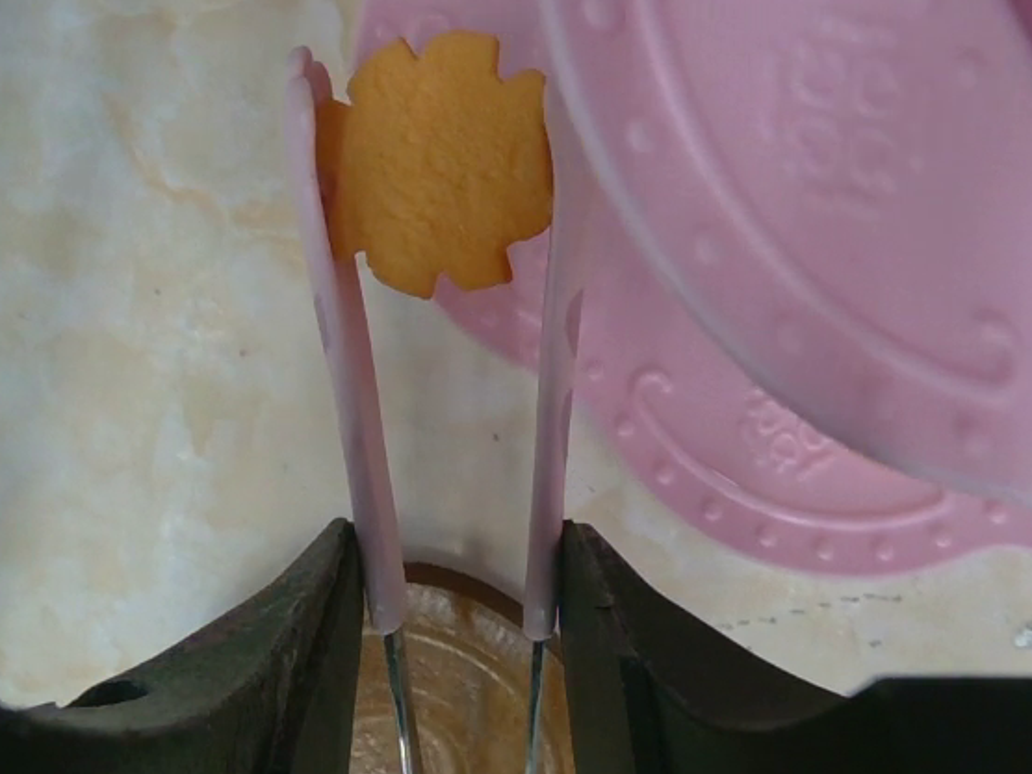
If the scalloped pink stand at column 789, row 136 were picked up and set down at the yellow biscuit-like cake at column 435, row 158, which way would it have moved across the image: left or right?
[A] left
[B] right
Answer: [A]
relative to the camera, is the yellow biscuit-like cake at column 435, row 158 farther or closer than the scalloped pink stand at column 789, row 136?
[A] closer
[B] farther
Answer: [B]
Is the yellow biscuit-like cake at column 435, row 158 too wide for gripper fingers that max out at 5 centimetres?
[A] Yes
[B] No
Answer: [B]
